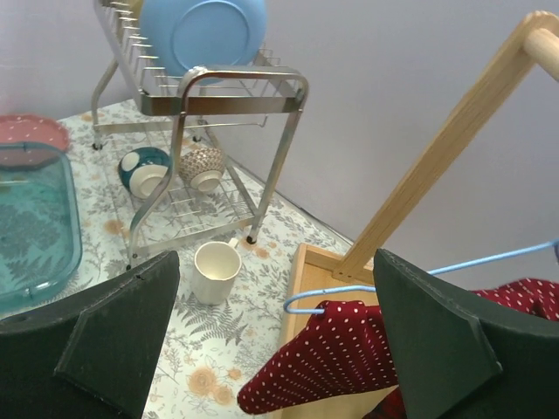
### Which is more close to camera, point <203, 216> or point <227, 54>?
point <227, 54>

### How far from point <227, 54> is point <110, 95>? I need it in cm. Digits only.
63.3

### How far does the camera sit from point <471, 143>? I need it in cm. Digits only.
64.4

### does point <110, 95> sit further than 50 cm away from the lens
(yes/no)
Yes

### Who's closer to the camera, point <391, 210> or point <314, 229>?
point <391, 210>

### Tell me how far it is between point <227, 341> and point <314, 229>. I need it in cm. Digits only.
37.6

